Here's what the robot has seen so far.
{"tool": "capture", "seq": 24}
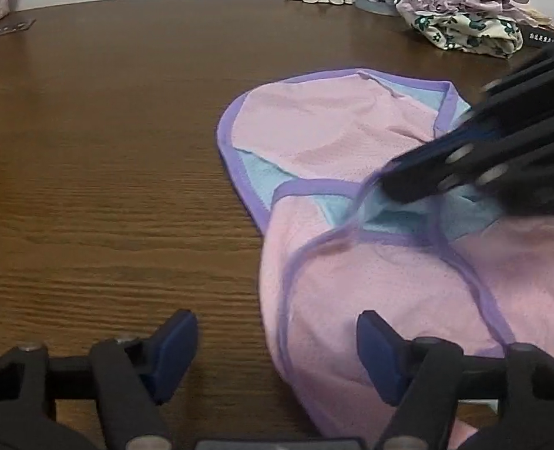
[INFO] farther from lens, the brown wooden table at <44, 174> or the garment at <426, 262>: The brown wooden table.
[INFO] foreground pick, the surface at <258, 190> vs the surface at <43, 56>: The surface at <258, 190>.
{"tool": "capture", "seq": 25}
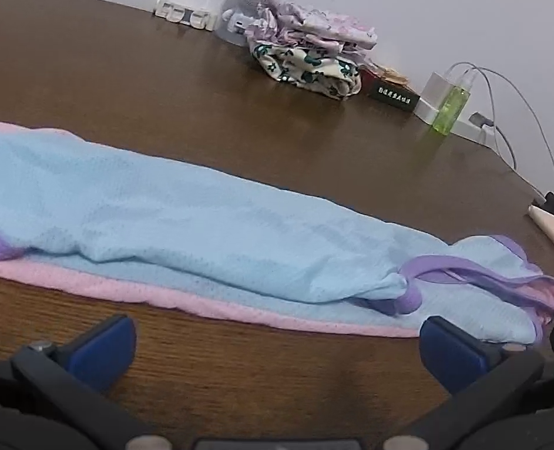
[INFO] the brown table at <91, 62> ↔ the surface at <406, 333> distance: 36.7 centimetres.
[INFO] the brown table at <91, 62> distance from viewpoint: 38.0 centimetres.
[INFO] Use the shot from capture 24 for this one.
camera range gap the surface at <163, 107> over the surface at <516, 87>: 16.5 centimetres.
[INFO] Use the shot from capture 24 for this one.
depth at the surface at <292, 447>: 6.2 centimetres.
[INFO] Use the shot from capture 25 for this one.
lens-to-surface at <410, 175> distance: 45.9 centimetres.
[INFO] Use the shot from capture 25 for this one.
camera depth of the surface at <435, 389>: 20.7 centimetres.
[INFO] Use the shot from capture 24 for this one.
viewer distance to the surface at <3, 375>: 7.8 centimetres.
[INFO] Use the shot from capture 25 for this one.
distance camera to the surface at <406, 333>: 23.0 centimetres.
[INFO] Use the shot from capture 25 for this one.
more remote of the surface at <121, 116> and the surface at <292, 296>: The surface at <121, 116>.
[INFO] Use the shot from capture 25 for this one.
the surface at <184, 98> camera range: 38.8 centimetres.
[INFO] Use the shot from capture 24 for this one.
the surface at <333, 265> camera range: 21.4 centimetres.
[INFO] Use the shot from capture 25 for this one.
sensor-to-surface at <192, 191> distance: 23.7 centimetres.
